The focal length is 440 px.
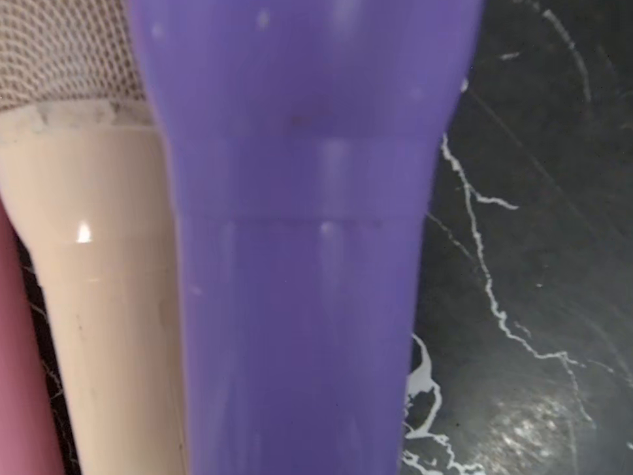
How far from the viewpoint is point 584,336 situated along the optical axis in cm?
11.7

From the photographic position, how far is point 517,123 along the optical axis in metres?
0.119

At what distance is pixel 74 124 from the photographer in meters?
0.090

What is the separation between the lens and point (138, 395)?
0.323ft

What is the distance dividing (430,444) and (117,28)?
126 mm

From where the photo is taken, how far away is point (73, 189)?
0.092 m

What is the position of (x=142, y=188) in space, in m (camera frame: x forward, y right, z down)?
(0.096, -0.038, -0.010)

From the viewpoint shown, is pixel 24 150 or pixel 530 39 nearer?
pixel 24 150

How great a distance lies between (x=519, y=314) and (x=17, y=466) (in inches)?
5.79

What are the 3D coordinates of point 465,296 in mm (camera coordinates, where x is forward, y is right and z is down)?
(121, 40, 16)

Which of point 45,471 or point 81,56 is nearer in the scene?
point 81,56

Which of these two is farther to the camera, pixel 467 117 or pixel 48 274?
pixel 467 117

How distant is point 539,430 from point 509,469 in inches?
0.52

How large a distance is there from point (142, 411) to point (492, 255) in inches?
3.80

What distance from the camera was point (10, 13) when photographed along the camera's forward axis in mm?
92

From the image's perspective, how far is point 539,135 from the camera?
118mm

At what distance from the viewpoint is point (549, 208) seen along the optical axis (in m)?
0.118

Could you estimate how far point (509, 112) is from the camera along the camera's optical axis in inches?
4.69

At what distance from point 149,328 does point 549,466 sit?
0.365 ft

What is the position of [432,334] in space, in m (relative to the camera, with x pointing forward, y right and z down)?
(0.123, 0.032, 0.026)
